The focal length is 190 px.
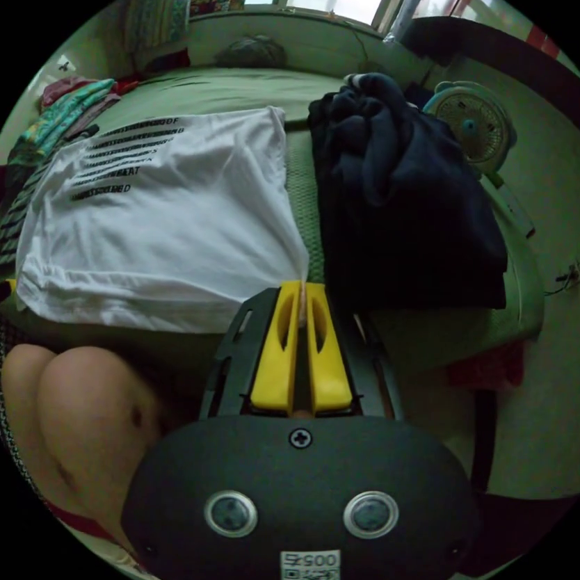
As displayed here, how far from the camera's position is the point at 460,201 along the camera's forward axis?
0.302ft

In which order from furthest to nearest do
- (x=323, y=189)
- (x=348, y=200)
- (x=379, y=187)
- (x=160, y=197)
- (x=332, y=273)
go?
1. (x=160, y=197)
2. (x=323, y=189)
3. (x=332, y=273)
4. (x=348, y=200)
5. (x=379, y=187)

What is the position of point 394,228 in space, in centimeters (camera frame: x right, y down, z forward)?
(5.6, -3.4, 9.3)

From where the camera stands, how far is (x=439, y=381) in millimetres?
636

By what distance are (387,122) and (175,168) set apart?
0.248 metres

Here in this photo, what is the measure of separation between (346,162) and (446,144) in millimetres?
177

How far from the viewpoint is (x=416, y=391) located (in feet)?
2.035

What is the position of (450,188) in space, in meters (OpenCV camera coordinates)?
(0.097, -0.063, 0.084)

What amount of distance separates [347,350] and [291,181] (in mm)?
229

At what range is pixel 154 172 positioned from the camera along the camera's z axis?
0.668ft

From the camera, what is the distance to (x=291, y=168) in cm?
23.9

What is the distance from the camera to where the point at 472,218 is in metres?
0.111

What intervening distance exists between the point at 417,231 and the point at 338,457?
112mm

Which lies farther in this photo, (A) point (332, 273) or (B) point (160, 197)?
(B) point (160, 197)

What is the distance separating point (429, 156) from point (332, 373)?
13.4 centimetres

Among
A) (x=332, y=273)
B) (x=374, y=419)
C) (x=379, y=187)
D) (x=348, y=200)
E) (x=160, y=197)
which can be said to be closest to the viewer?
(x=374, y=419)

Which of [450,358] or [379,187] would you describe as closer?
[379,187]

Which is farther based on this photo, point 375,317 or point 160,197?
point 160,197

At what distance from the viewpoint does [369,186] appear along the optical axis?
0.087 metres

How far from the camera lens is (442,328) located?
0.187m

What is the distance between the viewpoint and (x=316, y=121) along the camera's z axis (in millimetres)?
213

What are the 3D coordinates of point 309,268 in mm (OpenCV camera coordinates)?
(18, -20, 185)

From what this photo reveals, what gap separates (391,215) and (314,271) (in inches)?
4.02
